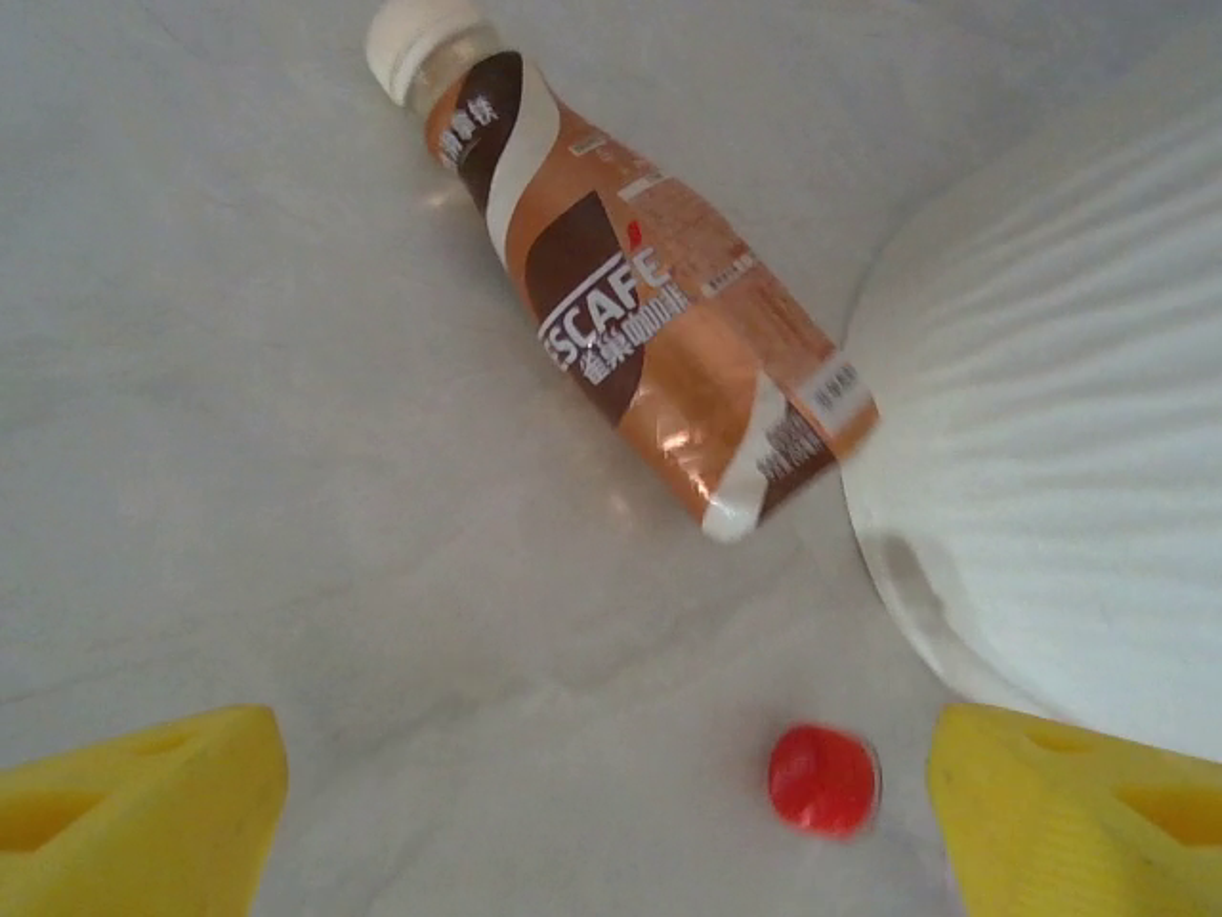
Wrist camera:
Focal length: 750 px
Operator: If the camera pans left, will the bin at pixel 1070,421 drift toward the middle of the frame?
A: yes B: no
Robot: B
Operator: To approach the loose red cap at pixel 825,778, should a gripper at the image's centre head left or right in the picture?
A: right B: left
Robot: A
Operator: Is the bin at pixel 1070,421 closer to the image's left edge than to its right edge?
A: yes B: no
Robot: B
